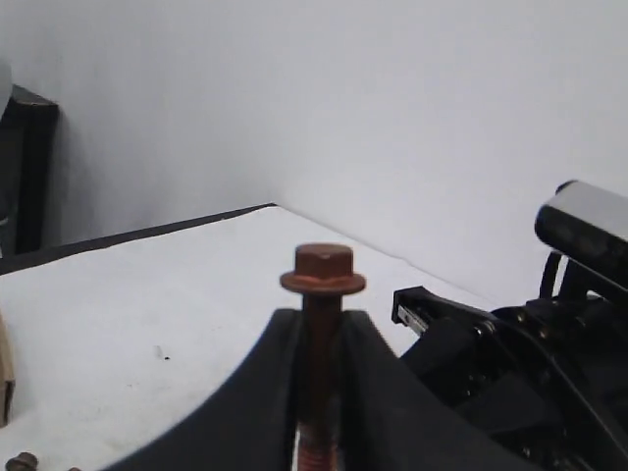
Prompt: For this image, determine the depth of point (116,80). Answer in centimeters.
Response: 120.8 centimeters

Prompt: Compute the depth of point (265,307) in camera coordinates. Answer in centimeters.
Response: 60.6 centimeters

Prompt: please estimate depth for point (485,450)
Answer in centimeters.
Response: 6.4 centimeters

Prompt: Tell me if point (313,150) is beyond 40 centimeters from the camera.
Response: yes

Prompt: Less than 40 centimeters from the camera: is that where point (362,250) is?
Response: no

